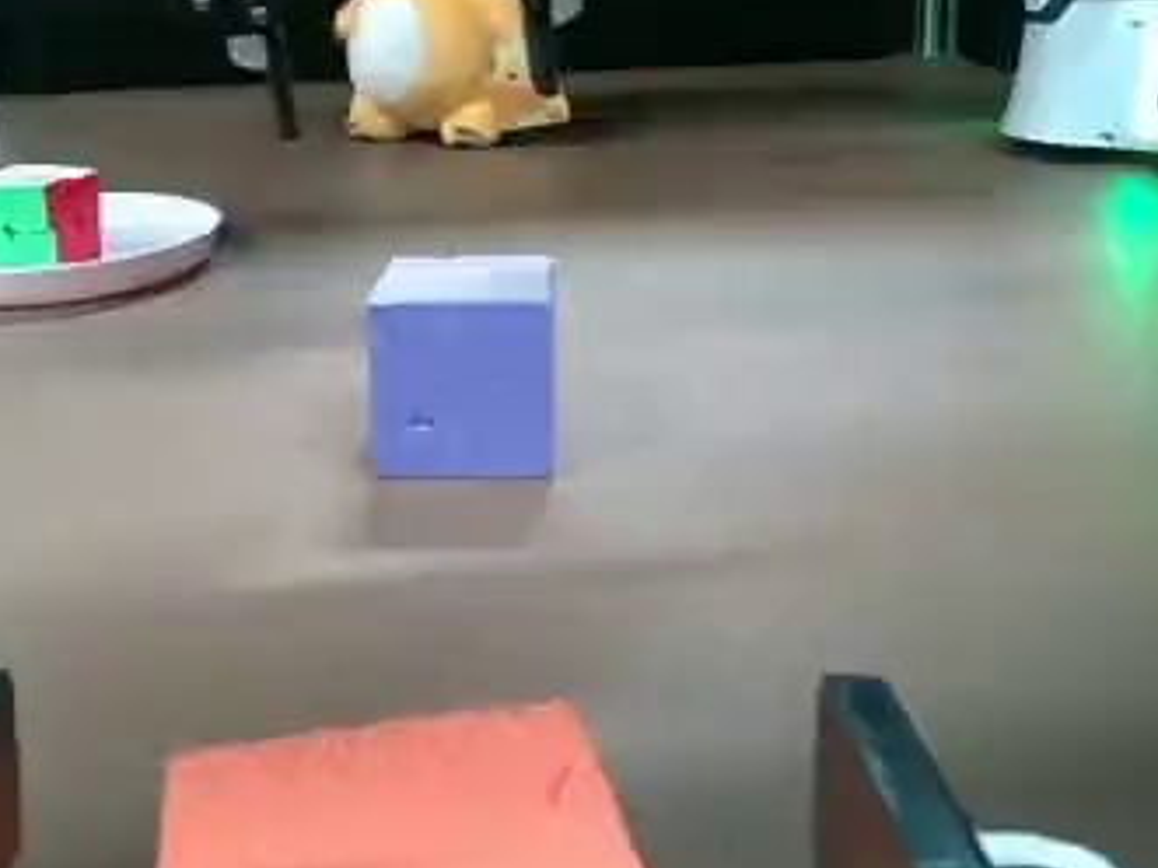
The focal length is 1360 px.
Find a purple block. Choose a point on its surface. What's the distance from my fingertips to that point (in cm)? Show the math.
Where the fingertips would meet: pixel (424, 694), depth ≈ 15.6 cm
Purple block: pixel (456, 323), depth ≈ 43.1 cm
Ahead = object depth − fingertip depth = 43.1 − 15.6 = 27.5 cm
Right of the fingertips ≈ -0.4 cm
Down from the fingertips ≈ -2.8 cm
Distance = √(ahead² + right² + down²) = √(27.5² + (-0.4)² + (-2.8)²) = 27.6 cm
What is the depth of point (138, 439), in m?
0.490
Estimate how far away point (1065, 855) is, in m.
0.102
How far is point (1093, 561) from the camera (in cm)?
37.6
